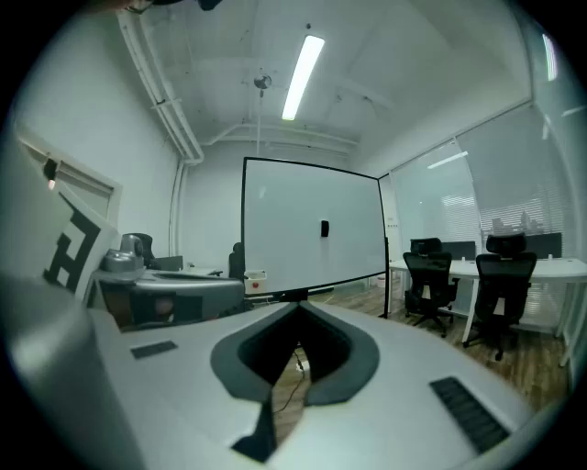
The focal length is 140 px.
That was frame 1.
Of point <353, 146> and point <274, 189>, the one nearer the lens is point <274, 189>.
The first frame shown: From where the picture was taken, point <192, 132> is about 1.52 metres away.
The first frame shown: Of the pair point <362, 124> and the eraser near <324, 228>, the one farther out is point <362, 124>.
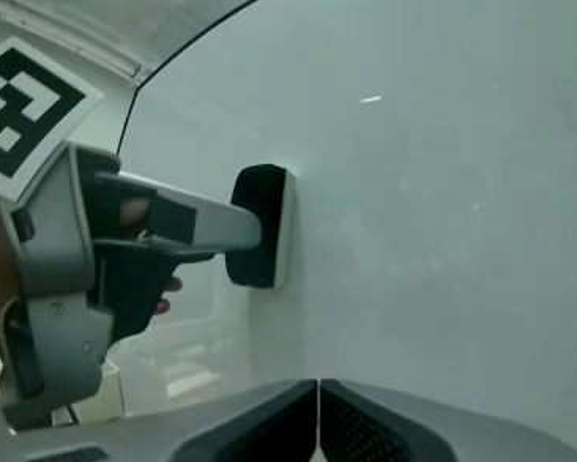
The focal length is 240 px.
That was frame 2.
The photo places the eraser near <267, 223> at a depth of 0.20 metres.
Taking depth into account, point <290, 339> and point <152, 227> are 0.15 metres apart.
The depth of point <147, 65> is 1.63 metres.
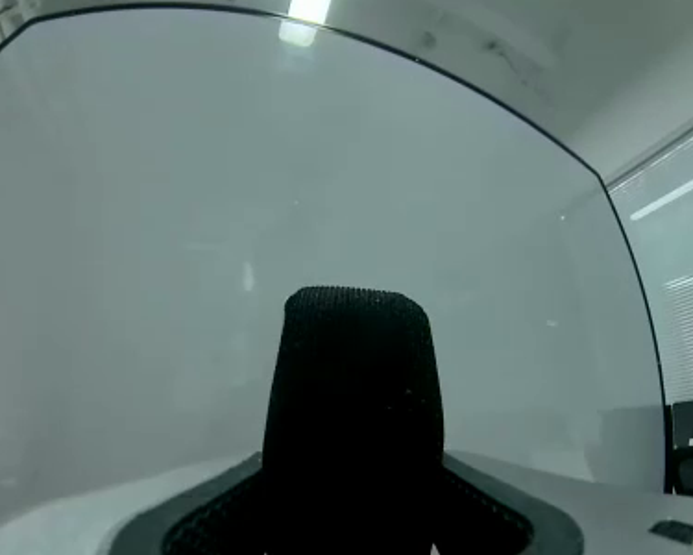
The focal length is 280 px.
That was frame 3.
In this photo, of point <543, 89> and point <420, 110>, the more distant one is point <543, 89>.
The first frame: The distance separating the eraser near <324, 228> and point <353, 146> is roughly 3.33 metres.
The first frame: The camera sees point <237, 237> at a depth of 2.62 metres.
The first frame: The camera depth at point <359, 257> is 1.04 metres.
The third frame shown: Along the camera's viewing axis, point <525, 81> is 1.98 metres out.
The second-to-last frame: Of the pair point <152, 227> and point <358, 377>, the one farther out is point <358, 377>.
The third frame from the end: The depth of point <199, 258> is 2.37 metres.
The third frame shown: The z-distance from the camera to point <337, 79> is 0.28 metres.
